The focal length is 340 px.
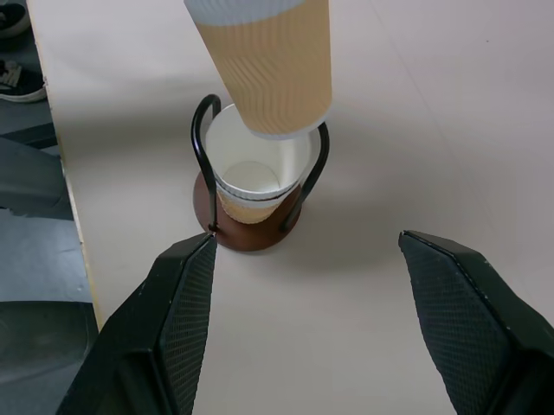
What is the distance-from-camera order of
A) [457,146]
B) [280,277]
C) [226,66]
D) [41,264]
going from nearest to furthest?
[226,66] → [280,277] → [457,146] → [41,264]

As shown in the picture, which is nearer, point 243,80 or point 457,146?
point 243,80

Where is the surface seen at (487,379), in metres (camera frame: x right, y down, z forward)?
(0.041, 0.033, 0.064)

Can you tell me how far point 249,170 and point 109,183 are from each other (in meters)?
0.142

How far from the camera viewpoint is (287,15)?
0.129 m

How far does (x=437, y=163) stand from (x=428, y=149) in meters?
0.019

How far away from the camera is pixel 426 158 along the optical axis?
0.374 meters

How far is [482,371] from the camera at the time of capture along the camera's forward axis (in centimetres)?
6.6

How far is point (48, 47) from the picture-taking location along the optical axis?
354 mm

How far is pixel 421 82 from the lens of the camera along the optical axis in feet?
1.323

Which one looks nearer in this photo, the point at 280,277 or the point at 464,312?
the point at 464,312

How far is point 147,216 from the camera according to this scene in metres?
0.317

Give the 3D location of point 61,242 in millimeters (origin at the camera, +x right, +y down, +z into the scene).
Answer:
(-610, 101, 981)

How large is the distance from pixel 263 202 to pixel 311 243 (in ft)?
0.348

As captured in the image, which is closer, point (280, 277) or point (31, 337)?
point (280, 277)

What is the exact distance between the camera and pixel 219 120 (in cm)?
23.2

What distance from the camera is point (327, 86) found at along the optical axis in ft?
0.567

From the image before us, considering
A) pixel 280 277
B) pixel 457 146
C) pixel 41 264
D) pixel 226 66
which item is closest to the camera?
pixel 226 66

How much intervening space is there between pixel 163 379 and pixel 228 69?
0.130 meters

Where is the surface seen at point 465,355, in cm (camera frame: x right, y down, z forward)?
(4.0, 3.1, 7.1)

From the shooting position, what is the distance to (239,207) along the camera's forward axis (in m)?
0.258

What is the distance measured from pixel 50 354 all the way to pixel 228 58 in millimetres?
462
